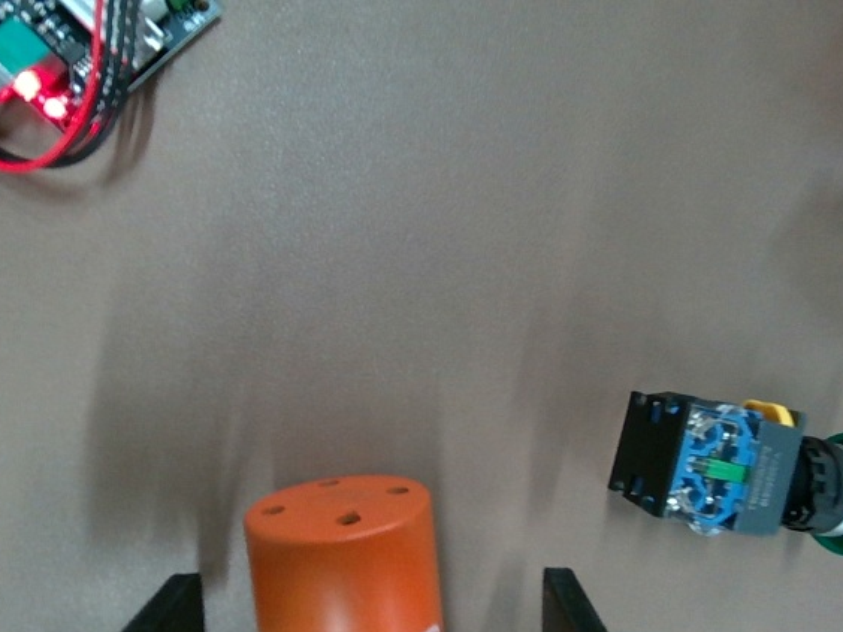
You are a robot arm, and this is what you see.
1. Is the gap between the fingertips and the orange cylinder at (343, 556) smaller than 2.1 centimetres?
No.
